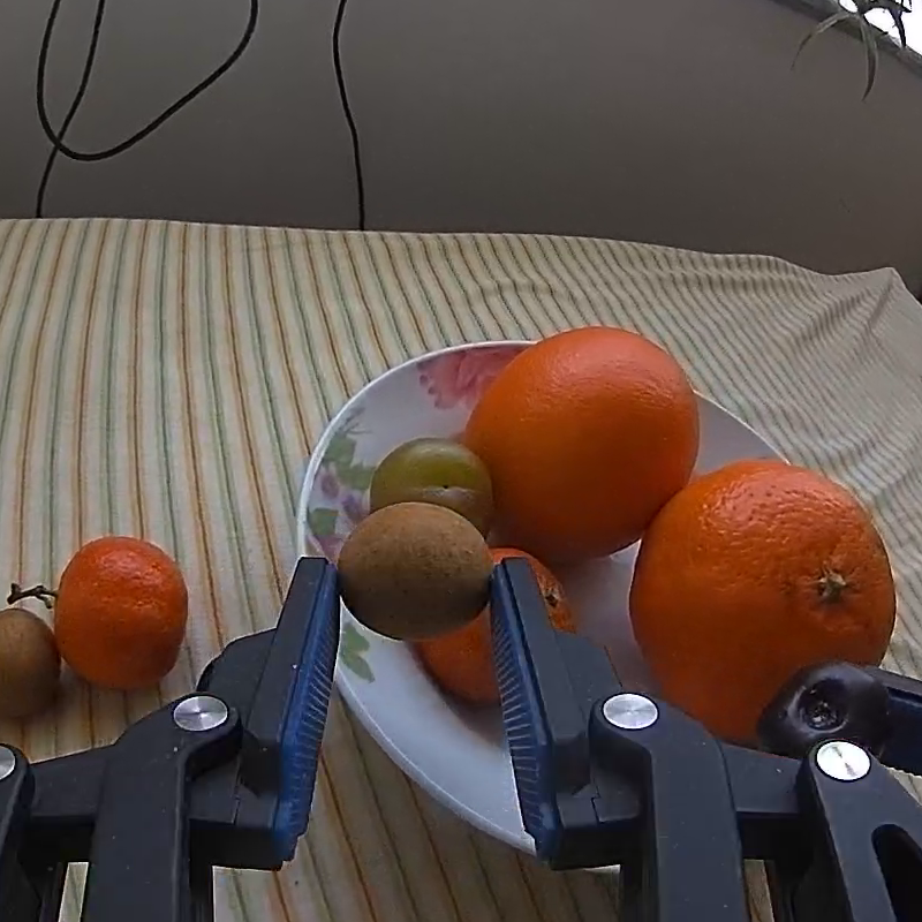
Input: Suppose the kiwi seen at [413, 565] and the larger orange seen at [586, 429] traded containers that were each made to measure. Which would end up with spare room, the larger orange seen at [586, 429] or the kiwi?
Output: the kiwi
Input: Which edge should a side-to-side scan start from, right or left, if the kiwi is meant to come after the larger orange seen at [586, 429]?
Output: right
Input: Suppose the larger orange seen at [586, 429] were placed in the kiwi's spot. Would it appear smaller in the camera image than it does now?
Output: no
Input: Coming at the larger orange seen at [586, 429] from the side opposite the kiwi: is that the left or right in the camera image?
Output: right
Input: Which fits the blank to make this true, closer to or farther from: 'the kiwi is ___ the camera than the larger orange seen at [586, 429]'?
Output: closer to
Input: Would a sticker reading 'bigger of the pair' be misplaced if it went on the kiwi rather than the larger orange seen at [586, 429]?
Output: yes
